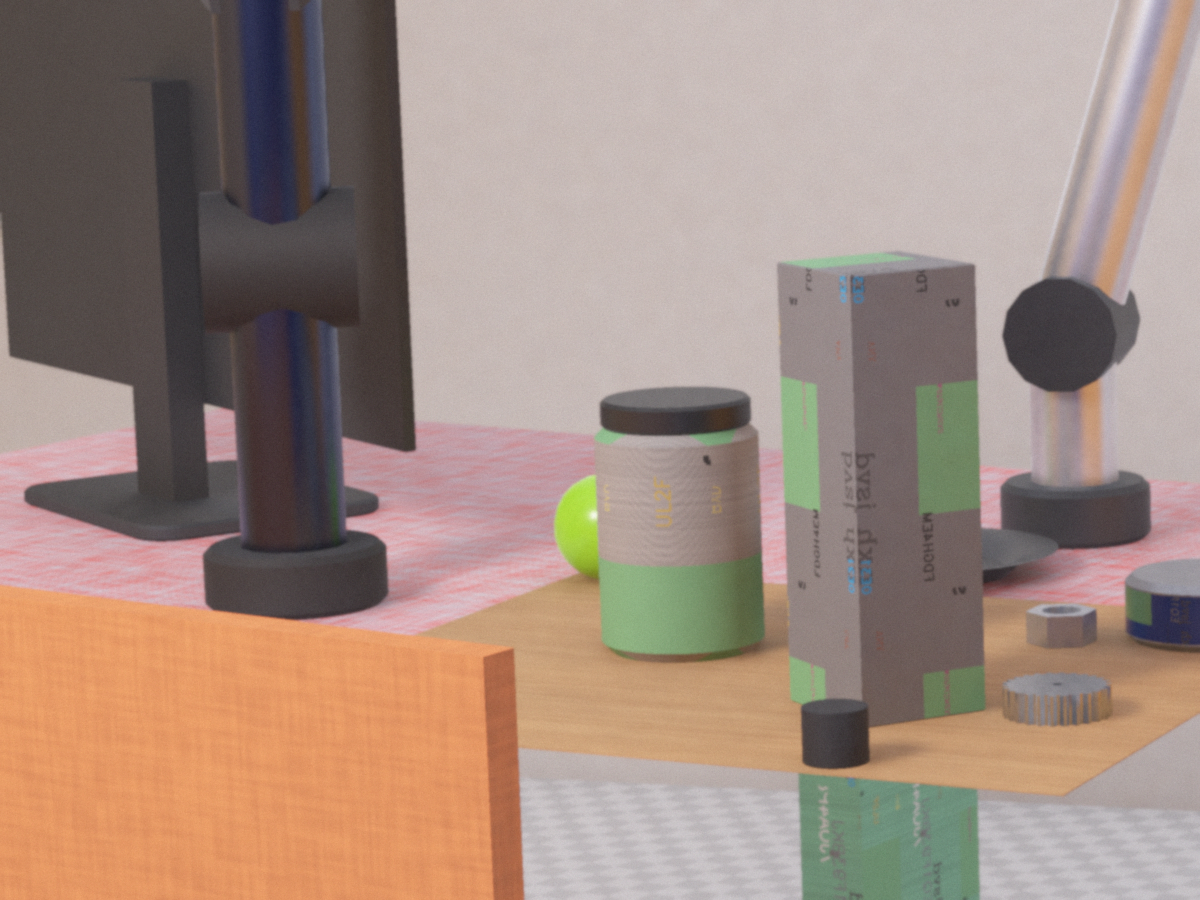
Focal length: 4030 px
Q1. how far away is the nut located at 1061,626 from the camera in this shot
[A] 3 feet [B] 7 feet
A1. B

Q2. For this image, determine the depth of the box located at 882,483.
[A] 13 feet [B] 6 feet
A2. B

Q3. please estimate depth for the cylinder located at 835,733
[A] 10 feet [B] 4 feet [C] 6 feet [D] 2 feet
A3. C

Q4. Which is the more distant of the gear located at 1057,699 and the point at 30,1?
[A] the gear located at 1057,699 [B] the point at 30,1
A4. B

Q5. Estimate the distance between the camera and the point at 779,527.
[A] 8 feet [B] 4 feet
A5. A

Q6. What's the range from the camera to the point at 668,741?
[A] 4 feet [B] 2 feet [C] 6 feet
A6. C

